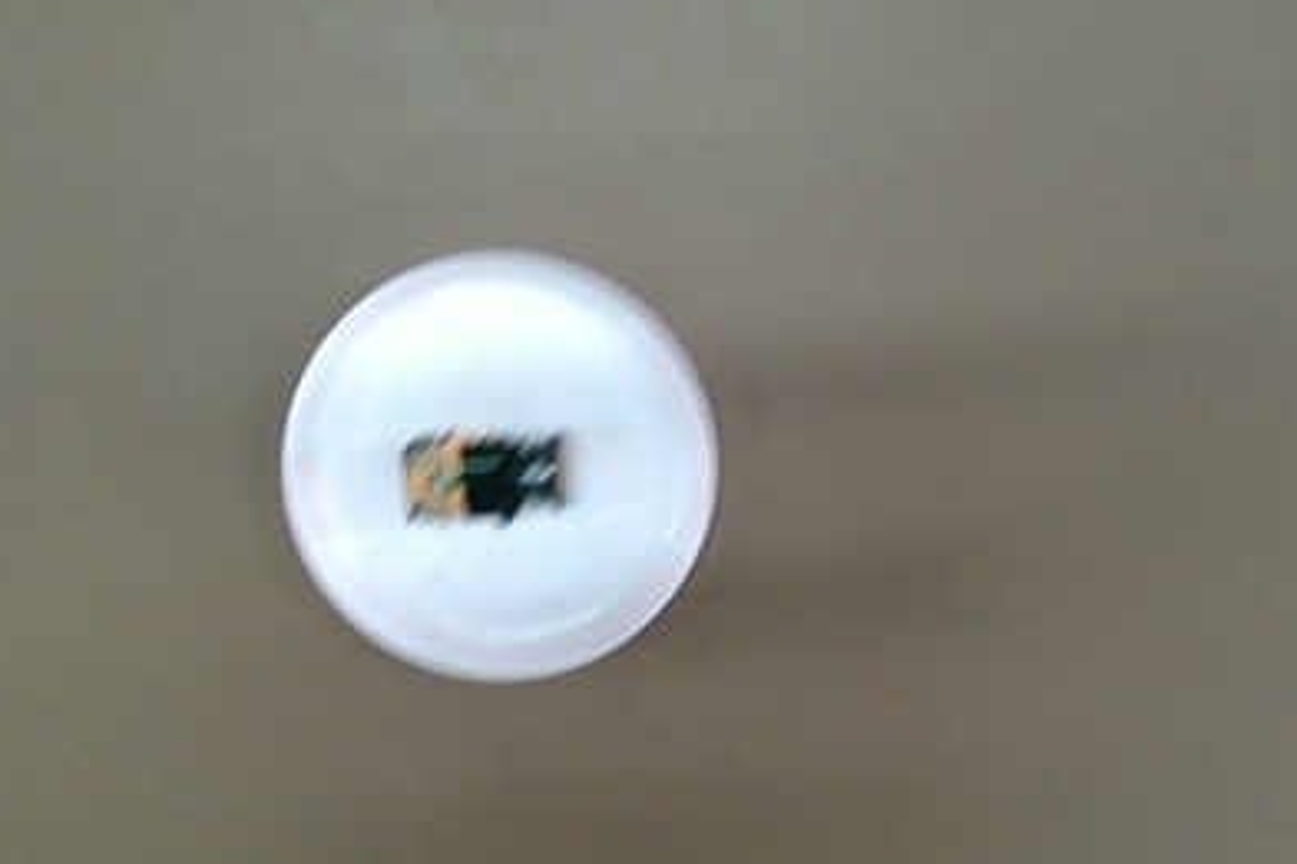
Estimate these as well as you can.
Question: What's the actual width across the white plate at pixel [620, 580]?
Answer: 18.3 centimeters

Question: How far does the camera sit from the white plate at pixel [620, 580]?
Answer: 56.6 centimeters

